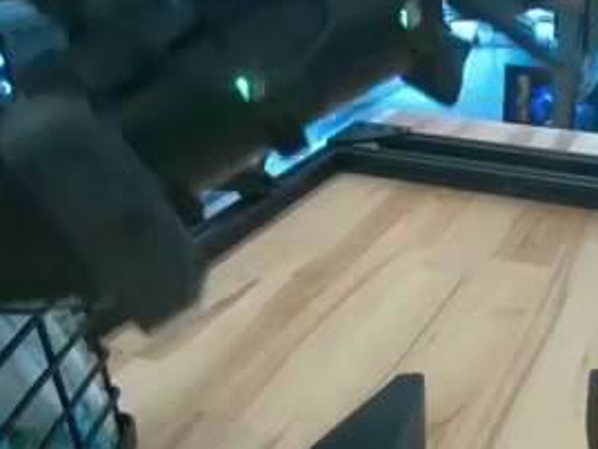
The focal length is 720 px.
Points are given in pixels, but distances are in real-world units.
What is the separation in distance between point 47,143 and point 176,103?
0.196 ft

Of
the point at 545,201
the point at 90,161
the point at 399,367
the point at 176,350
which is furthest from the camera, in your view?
the point at 545,201

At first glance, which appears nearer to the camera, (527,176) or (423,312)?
(423,312)

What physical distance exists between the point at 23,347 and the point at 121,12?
5.54 inches

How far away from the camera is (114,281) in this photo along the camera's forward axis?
0.181 metres

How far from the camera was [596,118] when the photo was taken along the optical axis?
92.19 inches

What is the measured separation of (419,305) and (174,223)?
0.963ft

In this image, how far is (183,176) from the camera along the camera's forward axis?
239 mm

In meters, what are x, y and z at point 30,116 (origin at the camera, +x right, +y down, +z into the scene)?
(-0.058, -0.024, 0.177)

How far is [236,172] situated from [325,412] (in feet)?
0.561

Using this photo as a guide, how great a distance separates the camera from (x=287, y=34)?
22.7 centimetres

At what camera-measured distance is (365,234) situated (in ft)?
1.801

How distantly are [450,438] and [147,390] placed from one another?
6.56 inches

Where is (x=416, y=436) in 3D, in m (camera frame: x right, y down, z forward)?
(0.014, 0.026, 0.086)

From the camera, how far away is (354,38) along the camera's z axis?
23.4 centimetres

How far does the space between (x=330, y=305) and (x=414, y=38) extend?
24.8cm

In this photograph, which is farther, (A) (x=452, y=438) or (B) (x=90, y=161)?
(A) (x=452, y=438)

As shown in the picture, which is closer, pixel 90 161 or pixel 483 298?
pixel 90 161

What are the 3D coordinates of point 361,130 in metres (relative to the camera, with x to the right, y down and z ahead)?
(0.063, -0.091, 0.708)

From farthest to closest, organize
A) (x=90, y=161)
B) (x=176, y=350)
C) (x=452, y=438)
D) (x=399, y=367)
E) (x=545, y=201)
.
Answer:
(x=545, y=201) > (x=176, y=350) > (x=399, y=367) > (x=452, y=438) > (x=90, y=161)

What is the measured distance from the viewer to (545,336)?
40.5cm

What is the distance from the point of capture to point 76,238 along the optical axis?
17.8cm

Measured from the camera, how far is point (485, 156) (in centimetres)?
64.4
